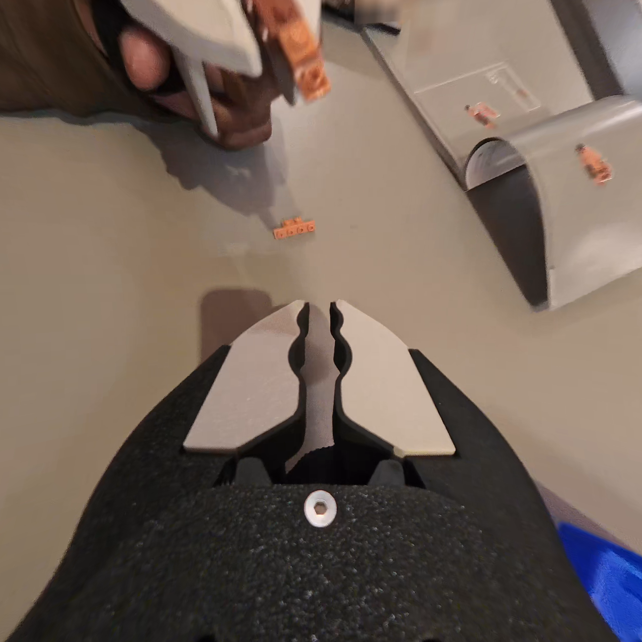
For this image, determine the depth of the spot at pixel [411, 320].
(a) 13.6 centimeters (b) 20.7 centimeters (c) 9.0 centimeters (d) 31.3 centimeters
Answer: b
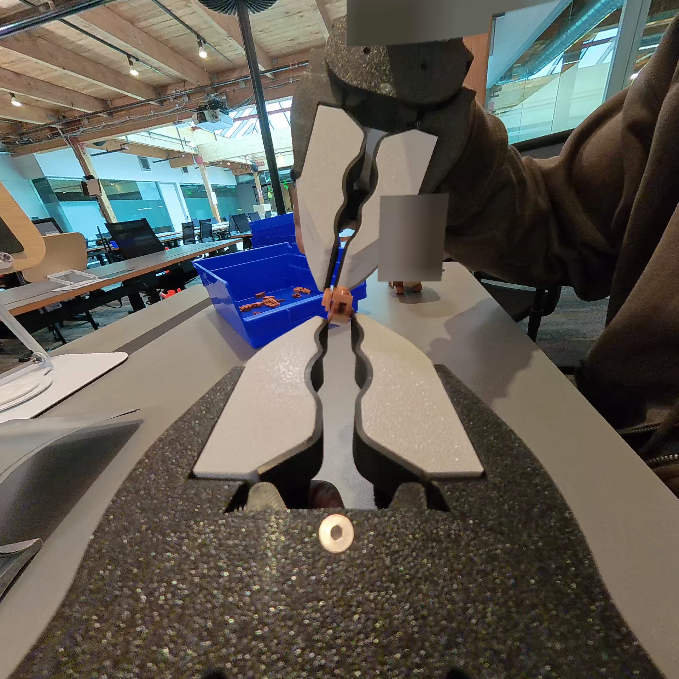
For this image, determine the depth of the spot at pixel [479, 279].
(a) 516.2 centimeters (b) 108.6 centimeters (c) 236.7 centimeters
Answer: b
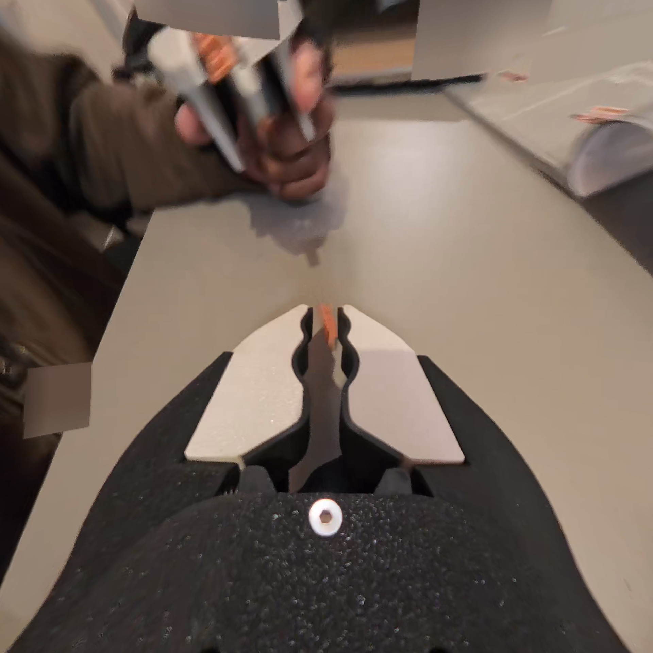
For this image, determine the depth of the spot at pixel [314, 184].
(a) 35.4 centimeters (b) 21.2 centimeters (c) 59.1 centimeters
Answer: b
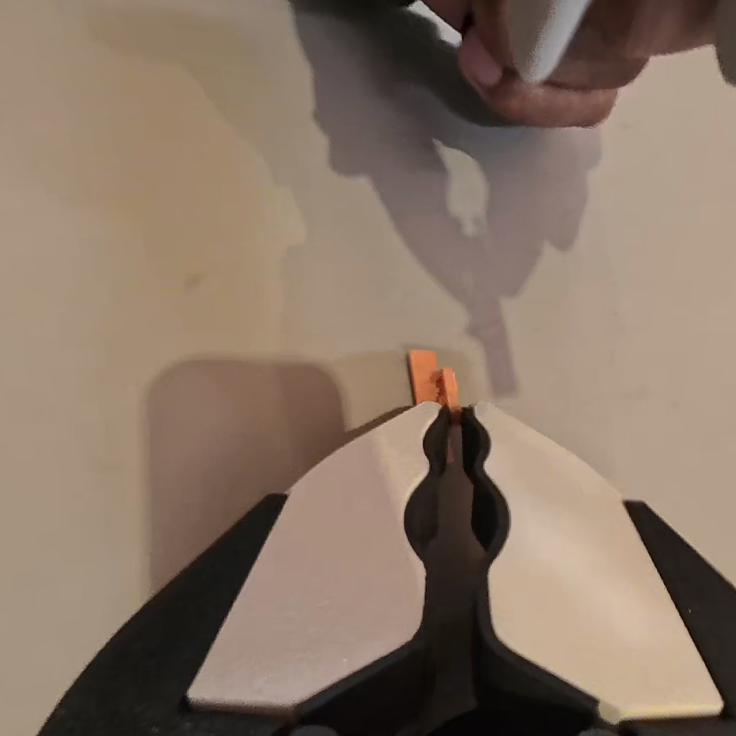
For this image, determine the depth of the spot at pixel [595, 621].
(a) 6.6 centimeters (b) 4.3 centimeters (c) 10.3 centimeters
Answer: a
